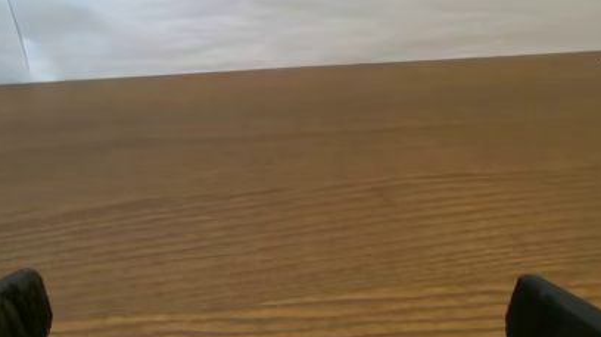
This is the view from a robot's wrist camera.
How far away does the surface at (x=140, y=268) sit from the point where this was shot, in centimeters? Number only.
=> 33.6
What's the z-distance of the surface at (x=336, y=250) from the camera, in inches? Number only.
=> 14.0
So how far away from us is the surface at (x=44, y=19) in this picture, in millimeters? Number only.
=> 548
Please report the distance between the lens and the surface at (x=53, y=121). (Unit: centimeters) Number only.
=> 50.7
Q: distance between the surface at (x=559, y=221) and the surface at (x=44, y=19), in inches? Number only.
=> 22.5
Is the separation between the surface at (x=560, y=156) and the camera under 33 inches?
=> yes
